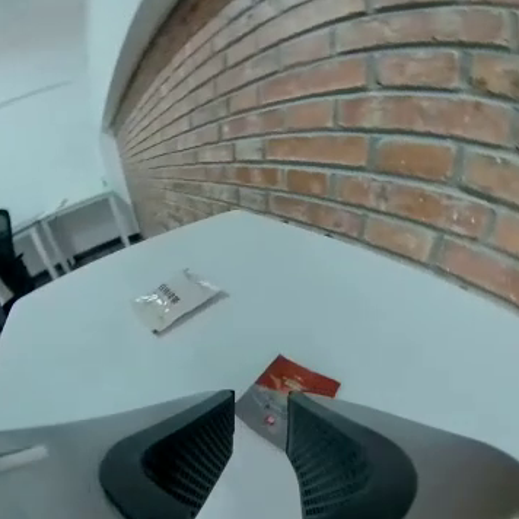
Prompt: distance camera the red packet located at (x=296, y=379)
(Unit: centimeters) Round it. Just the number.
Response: 17

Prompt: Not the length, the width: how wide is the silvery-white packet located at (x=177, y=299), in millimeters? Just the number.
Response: 94

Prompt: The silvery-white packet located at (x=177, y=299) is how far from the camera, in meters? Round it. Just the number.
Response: 0.26

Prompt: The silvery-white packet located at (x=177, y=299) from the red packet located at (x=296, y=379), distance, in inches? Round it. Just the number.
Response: 7

